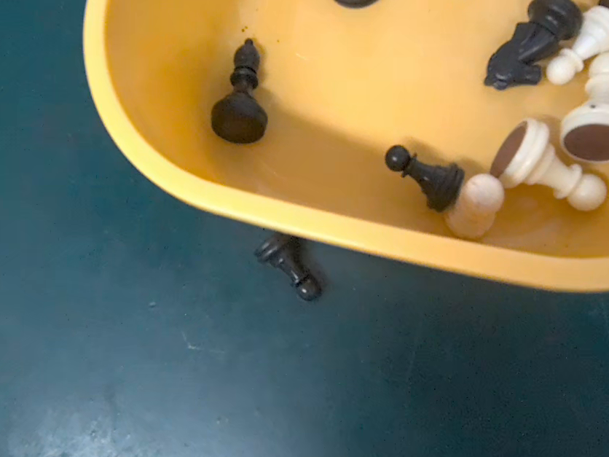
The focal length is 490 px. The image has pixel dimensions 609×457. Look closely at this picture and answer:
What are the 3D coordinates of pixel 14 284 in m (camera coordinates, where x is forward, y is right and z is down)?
(0.186, -0.113, 0.020)

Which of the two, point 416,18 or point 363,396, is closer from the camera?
point 363,396

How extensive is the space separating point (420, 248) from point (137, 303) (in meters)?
0.117

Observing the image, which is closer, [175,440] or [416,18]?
[175,440]

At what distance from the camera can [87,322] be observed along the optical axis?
18.0cm

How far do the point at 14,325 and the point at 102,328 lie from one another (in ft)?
0.118

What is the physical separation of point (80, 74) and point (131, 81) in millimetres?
92

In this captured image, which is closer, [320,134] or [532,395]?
[532,395]

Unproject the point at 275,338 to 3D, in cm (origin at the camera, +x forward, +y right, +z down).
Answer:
(17.2, -1.0, 3.6)

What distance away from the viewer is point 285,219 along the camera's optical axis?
10.8 centimetres

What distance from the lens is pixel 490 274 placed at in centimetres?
10.2

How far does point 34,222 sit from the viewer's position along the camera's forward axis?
0.625ft

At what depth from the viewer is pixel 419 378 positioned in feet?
0.540

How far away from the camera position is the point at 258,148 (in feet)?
0.591

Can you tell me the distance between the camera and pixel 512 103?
6.98 inches

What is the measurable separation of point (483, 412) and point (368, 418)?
3.6cm

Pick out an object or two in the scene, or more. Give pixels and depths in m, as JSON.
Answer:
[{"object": "storage box", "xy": [561, 270], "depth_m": 0.101}]

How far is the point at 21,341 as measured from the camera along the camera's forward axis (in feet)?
0.592
